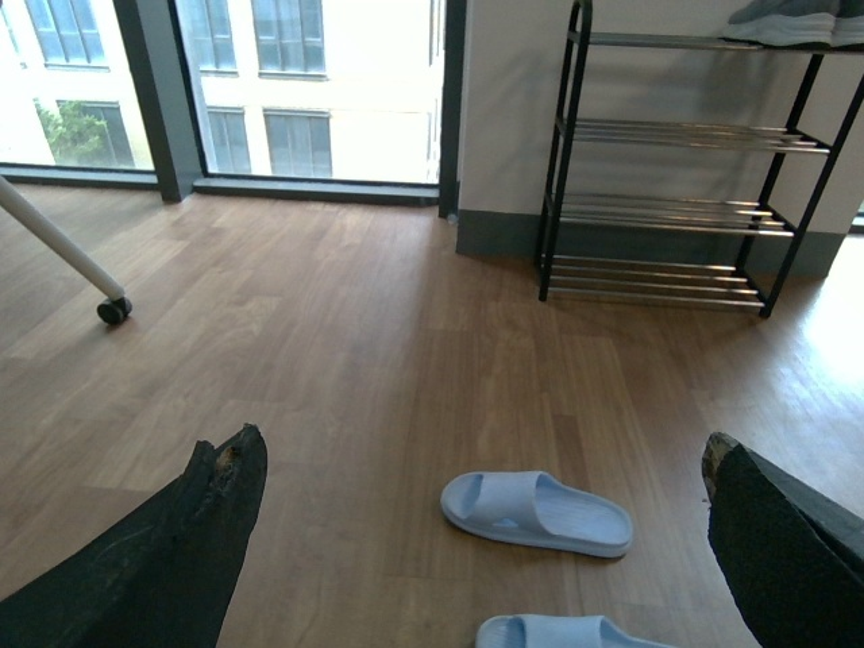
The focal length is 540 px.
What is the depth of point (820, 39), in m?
0.86
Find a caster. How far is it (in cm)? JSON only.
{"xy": [112, 311], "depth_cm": 105.4}
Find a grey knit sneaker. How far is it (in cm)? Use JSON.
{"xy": [780, 23], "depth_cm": 89.5}
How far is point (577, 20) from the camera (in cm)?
100.4
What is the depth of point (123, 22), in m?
1.46
